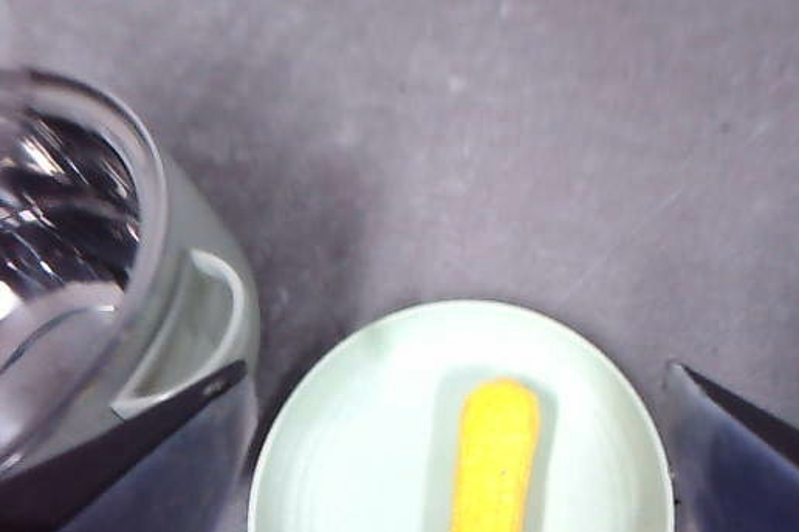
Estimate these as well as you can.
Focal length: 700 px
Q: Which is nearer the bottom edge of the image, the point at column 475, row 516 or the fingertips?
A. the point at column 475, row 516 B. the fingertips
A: A. the point at column 475, row 516
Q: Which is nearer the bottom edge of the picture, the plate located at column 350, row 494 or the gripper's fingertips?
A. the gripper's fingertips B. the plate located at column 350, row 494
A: B. the plate located at column 350, row 494
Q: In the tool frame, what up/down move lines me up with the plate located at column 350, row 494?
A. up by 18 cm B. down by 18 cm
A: B. down by 18 cm
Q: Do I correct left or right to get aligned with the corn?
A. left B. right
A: B. right
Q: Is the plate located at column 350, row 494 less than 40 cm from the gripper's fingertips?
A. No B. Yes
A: B. Yes
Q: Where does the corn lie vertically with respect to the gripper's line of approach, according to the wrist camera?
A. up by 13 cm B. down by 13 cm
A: B. down by 13 cm
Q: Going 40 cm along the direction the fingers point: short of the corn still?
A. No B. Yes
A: A. No
